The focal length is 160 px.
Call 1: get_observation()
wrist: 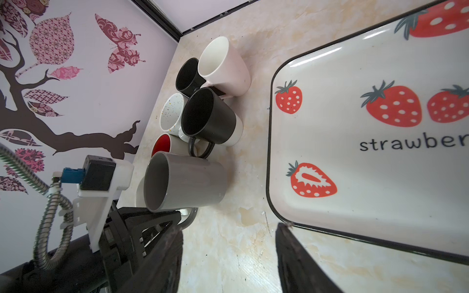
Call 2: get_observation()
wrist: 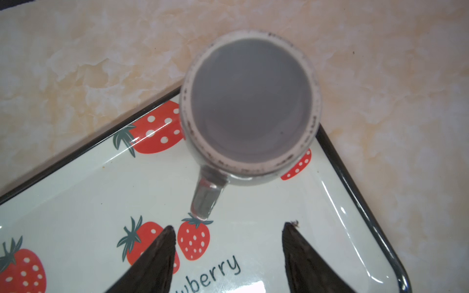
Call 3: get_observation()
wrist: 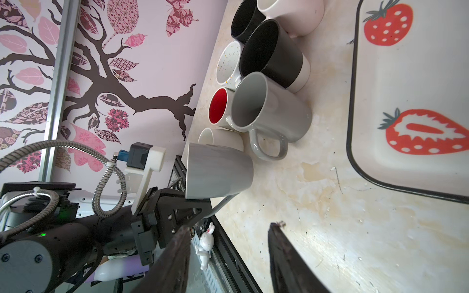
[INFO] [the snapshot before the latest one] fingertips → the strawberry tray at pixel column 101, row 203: 14.7cm
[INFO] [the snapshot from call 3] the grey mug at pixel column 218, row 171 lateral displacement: left by 1.1cm
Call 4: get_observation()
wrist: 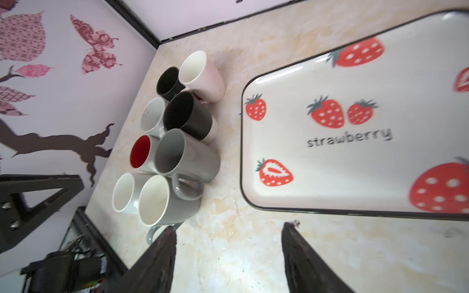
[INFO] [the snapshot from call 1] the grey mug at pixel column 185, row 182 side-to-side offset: left by 5.8cm
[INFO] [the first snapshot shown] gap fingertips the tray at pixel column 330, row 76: 27.8cm
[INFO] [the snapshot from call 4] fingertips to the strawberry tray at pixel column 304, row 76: 32.8cm
